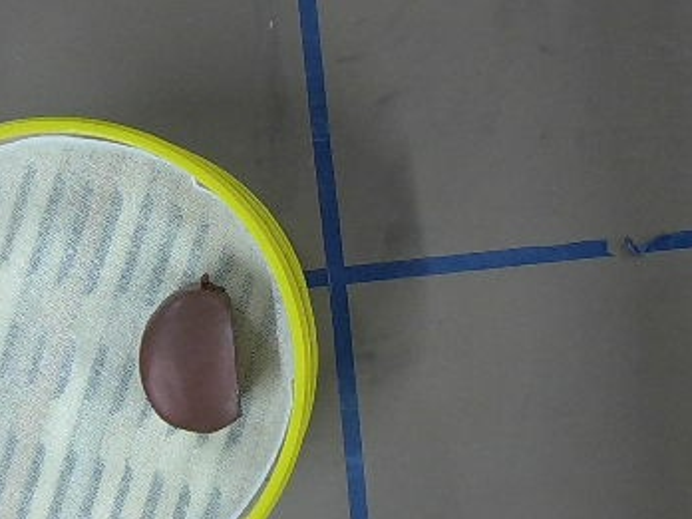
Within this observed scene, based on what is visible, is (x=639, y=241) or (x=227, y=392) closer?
(x=227, y=392)

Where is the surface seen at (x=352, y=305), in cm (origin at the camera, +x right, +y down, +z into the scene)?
(0.4, 2.5, 51.7)

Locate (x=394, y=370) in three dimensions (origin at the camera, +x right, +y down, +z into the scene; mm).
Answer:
(27, 62, 520)

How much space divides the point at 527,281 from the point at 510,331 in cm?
3.0

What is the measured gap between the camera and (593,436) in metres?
0.53

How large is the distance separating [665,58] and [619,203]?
0.283 feet

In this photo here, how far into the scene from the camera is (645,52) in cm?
51.2

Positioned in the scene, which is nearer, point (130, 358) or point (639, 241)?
point (130, 358)

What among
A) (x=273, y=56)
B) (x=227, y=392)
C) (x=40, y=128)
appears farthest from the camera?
(x=273, y=56)

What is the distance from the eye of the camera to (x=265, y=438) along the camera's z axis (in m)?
0.44

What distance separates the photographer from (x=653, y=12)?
1.677ft

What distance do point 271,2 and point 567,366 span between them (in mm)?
264

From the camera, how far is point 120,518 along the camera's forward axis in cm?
44.4

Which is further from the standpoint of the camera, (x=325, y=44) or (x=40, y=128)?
(x=325, y=44)

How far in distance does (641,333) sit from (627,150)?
4.09 inches

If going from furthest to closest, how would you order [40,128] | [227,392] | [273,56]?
[273,56], [227,392], [40,128]

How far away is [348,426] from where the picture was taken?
20.51 inches

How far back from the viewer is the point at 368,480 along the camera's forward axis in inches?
20.59

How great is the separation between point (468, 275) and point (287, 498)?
16.1cm

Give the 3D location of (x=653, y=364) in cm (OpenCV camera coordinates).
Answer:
(17.4, 6.0, 52.3)

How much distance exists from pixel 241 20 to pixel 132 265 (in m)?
0.16

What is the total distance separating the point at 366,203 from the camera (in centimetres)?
51.4

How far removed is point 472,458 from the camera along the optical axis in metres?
0.52
